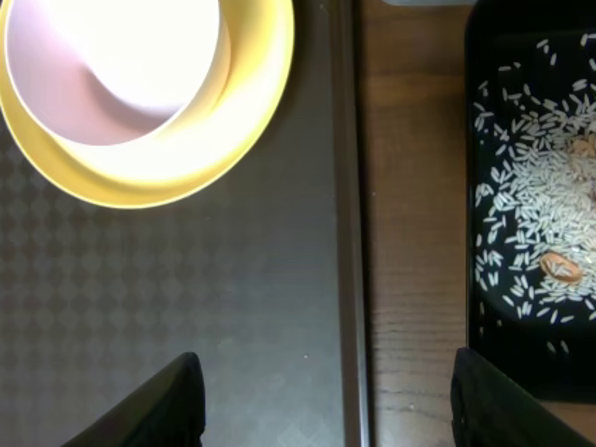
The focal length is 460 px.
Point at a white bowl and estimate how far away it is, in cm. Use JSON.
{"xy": [119, 50], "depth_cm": 27.6}
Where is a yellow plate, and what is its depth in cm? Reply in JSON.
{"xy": [145, 173], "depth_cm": 27.3}
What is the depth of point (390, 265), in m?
0.249
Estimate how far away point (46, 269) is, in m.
0.287
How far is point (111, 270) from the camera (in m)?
0.278
